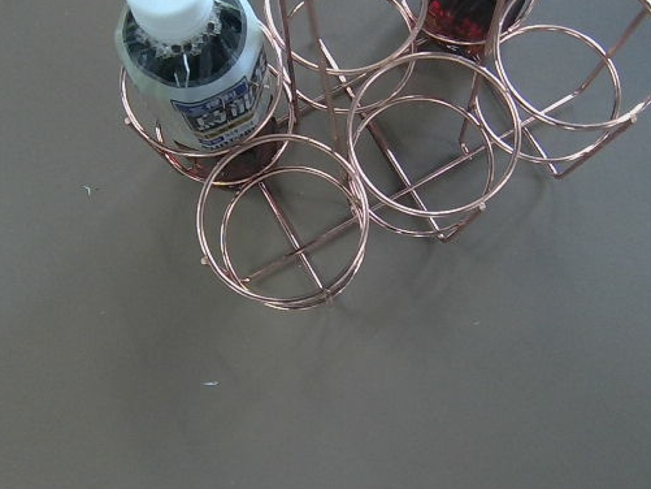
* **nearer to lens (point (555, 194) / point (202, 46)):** point (202, 46)
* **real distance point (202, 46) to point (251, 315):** 21.3cm
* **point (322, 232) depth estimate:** 41.8cm
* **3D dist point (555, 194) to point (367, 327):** 15.6cm
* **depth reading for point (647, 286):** 40.4cm
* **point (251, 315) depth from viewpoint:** 41.0cm
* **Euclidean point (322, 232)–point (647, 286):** 21.7cm
